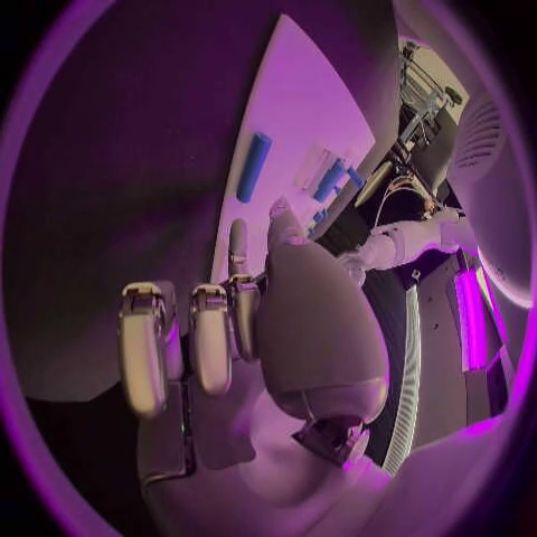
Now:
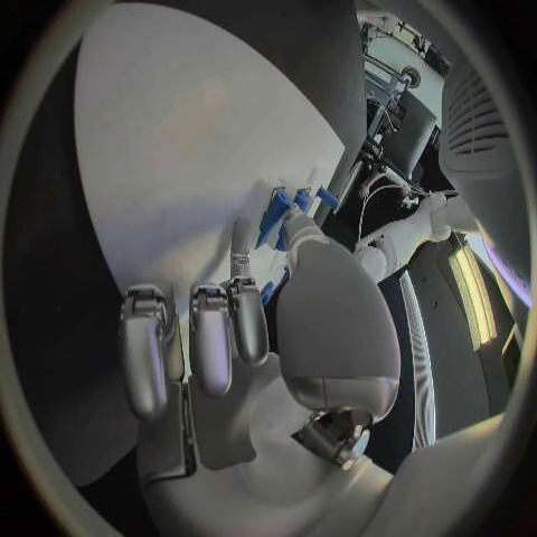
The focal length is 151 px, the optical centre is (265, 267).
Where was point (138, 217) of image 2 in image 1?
[257, 129]
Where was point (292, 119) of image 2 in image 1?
[341, 109]
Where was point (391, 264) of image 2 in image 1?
[399, 255]
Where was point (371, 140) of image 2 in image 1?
[402, 144]
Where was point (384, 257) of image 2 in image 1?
[394, 247]
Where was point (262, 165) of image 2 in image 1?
[319, 132]
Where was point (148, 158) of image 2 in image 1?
[274, 101]
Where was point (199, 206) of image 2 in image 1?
[283, 141]
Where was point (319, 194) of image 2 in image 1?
[349, 171]
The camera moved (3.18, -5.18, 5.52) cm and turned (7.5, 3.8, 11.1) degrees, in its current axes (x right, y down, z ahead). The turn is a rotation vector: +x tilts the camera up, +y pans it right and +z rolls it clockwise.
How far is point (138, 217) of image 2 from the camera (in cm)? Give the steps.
In image 1: (257, 129)
Lens distortion: too large to triangulate
Estimated depth ≈ 5.5 cm
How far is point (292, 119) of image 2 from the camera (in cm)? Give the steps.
In image 1: (341, 109)
Lens distortion: too large to triangulate
Estimated depth ≈ 10.2 cm
